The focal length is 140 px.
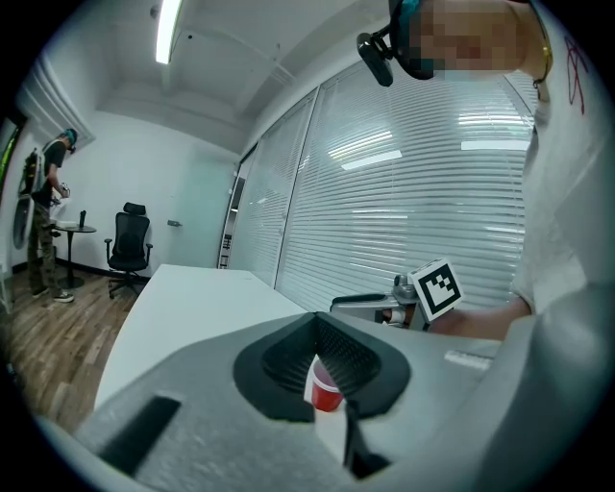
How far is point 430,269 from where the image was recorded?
16.3cm

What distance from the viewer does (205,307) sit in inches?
16.79

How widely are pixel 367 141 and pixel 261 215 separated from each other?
0.889 m

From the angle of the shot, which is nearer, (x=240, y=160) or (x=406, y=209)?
(x=406, y=209)

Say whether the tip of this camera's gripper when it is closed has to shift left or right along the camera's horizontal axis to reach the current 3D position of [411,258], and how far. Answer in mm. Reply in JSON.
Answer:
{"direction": "right", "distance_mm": 290}

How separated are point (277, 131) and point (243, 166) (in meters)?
1.553

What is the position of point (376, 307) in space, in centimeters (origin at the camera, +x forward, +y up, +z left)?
(18.0, -9.1, -8.8)

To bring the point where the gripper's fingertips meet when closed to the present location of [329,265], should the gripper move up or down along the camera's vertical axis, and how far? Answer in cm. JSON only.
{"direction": "down", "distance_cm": 4.5}

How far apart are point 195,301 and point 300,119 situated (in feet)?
4.706

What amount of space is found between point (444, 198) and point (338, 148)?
54.3 centimetres

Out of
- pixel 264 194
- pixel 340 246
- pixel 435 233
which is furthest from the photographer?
pixel 264 194

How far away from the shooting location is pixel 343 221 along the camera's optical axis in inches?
22.75

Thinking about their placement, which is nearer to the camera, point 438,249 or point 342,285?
point 438,249

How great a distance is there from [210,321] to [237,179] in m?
2.801

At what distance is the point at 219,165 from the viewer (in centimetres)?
222.1

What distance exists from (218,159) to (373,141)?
2.827 meters

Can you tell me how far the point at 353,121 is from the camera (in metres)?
0.616

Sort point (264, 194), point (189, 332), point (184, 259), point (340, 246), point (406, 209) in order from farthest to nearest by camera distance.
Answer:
point (184, 259)
point (264, 194)
point (340, 246)
point (406, 209)
point (189, 332)

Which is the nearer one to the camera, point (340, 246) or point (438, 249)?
point (438, 249)

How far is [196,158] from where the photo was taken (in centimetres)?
192.3

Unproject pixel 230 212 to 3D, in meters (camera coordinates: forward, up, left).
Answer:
(2.459, 0.544, 1.533)

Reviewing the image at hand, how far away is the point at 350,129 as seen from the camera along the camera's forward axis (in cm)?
62.2

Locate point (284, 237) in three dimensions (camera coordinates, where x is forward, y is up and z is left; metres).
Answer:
(0.832, 0.024, 0.160)

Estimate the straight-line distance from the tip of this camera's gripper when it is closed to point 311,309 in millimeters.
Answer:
551

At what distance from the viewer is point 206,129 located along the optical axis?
1927 mm

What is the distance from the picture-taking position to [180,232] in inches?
74.82

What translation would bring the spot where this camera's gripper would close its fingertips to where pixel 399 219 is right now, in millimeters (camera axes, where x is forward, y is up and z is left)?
(317, 126, -274)
